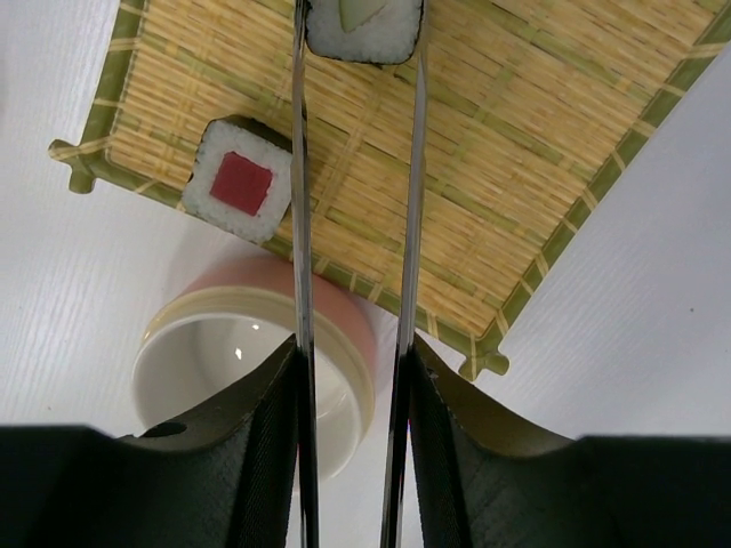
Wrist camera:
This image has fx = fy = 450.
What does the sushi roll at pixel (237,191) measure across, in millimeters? 39 millimeters
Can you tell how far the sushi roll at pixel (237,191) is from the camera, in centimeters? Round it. 18 centimeters
